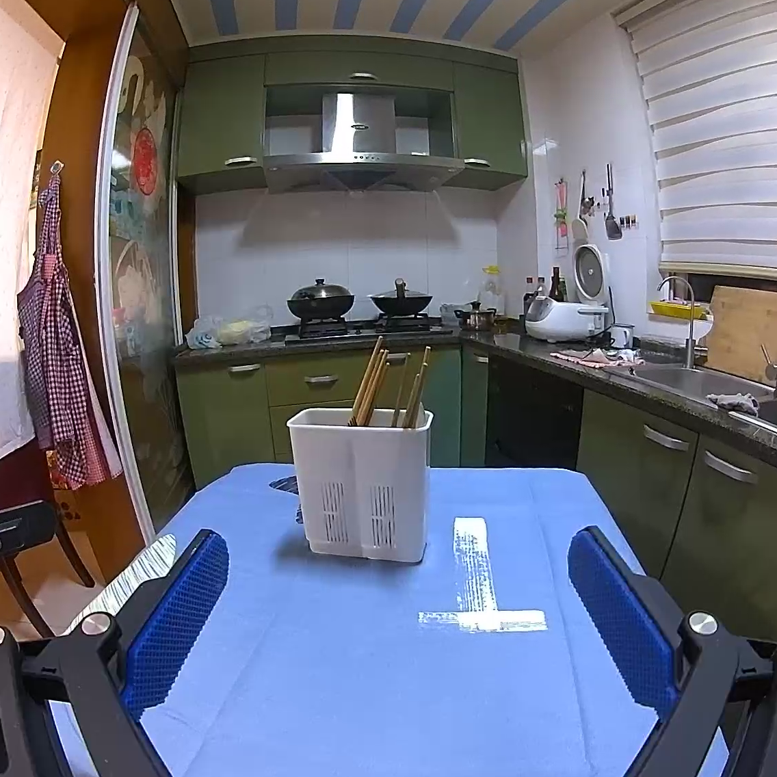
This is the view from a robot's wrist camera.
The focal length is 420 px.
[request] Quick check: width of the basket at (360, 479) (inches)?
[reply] Around 5.4in across.
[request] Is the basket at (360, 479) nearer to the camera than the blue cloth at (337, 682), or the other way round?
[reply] That's the blue cloth.
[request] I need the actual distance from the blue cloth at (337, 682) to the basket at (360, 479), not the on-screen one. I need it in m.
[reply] About 0.201m, straight-line.
